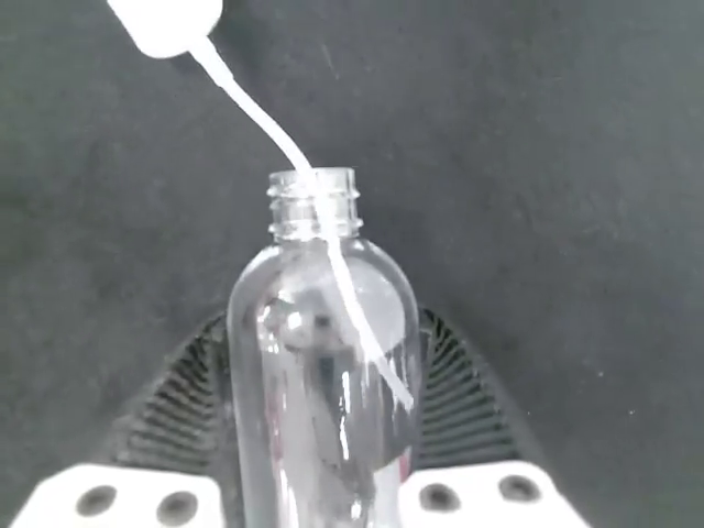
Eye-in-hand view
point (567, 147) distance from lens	6.1 inches.
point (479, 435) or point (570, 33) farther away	Point (570, 33).
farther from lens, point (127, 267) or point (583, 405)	Point (583, 405).
